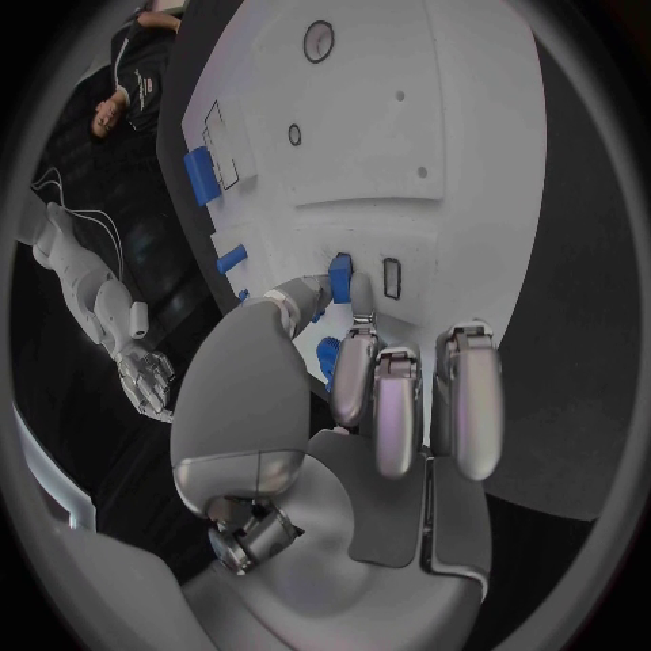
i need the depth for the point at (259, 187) 148 mm
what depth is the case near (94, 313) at no case in view
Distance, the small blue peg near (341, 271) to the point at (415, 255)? 46 mm
